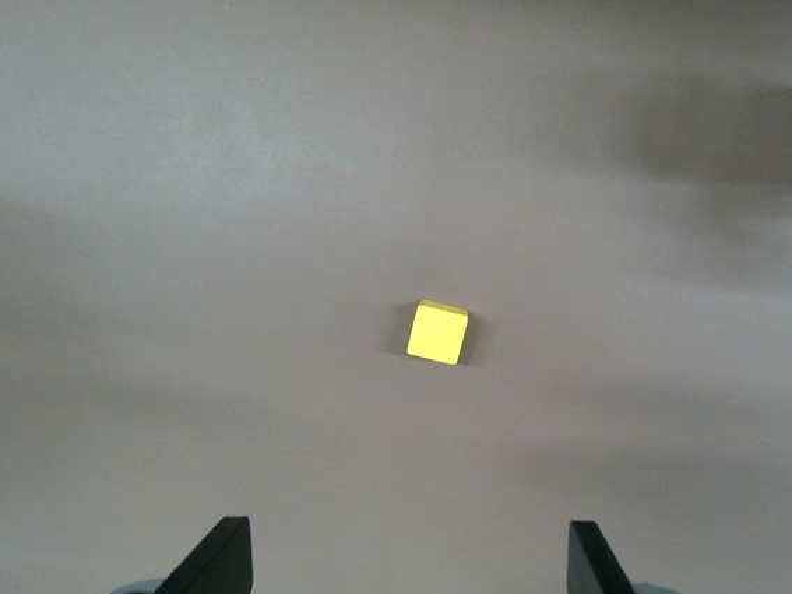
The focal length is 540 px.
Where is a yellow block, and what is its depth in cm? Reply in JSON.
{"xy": [439, 324], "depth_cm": 52.0}
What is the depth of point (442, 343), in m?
0.522
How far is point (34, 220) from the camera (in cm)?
56.2
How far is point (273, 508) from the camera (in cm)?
60.9
